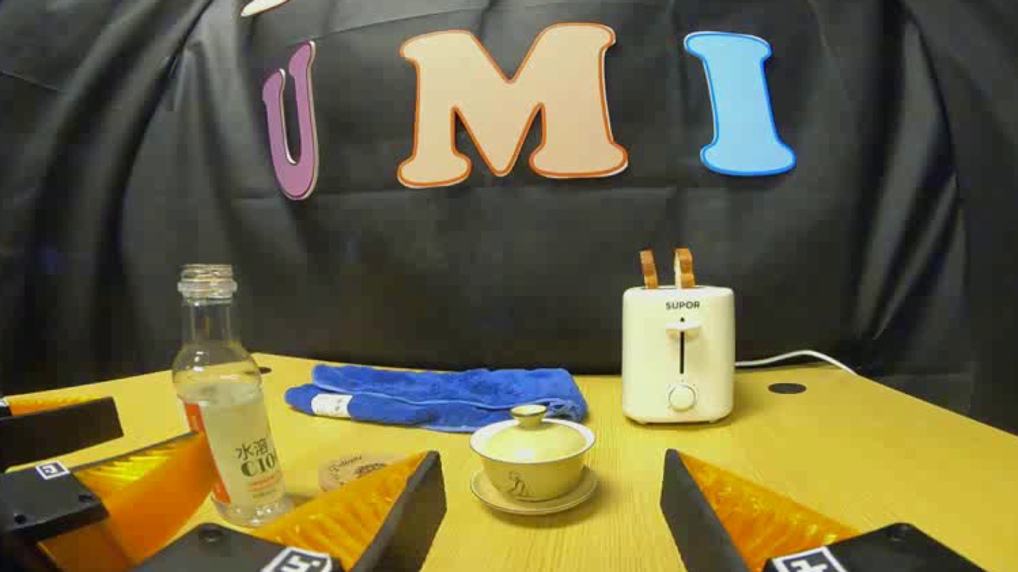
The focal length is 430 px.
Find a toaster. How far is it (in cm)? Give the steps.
Position in the image: (681, 356)
Edge pixels: (623, 335), (734, 335)
Size in the image = 734 − 623 = 111 px
Physical size ≈ 12.4 cm
Depth = focal length × physical size / size in the image = 430 × 12.4 / 111 = 48.0 cm
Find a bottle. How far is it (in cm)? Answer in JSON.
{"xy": [215, 377], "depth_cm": 19.3}
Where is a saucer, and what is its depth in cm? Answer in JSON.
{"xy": [487, 492], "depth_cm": 27.8}
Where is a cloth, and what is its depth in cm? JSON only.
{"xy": [439, 401], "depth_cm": 48.8}
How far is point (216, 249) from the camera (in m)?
0.750
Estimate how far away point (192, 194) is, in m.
0.734
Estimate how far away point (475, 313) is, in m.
0.724
